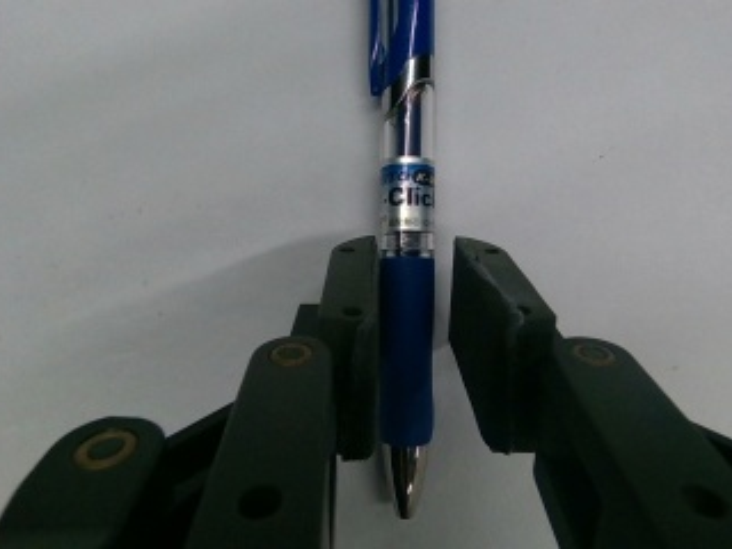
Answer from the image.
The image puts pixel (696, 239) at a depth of 11.7 cm.
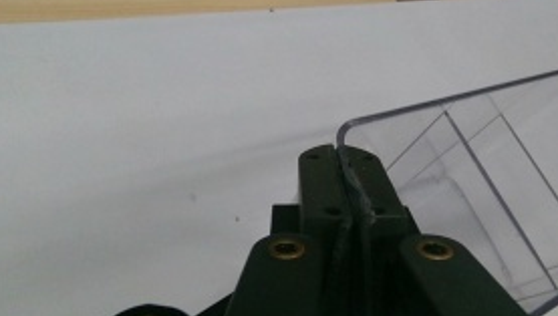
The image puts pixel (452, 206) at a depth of 22.9 cm.
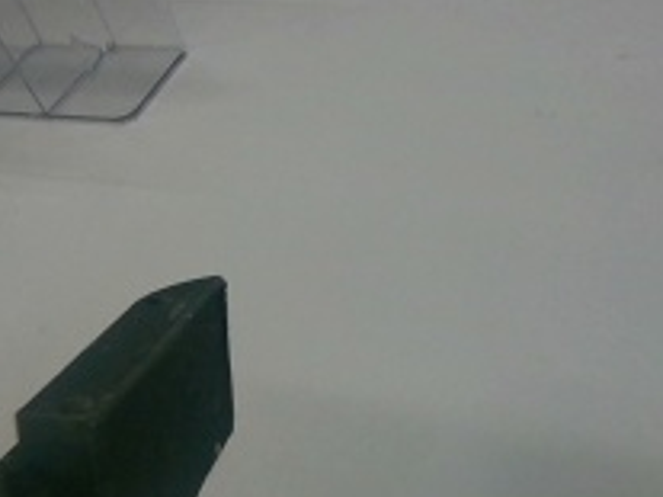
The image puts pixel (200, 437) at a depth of 8.7 cm.
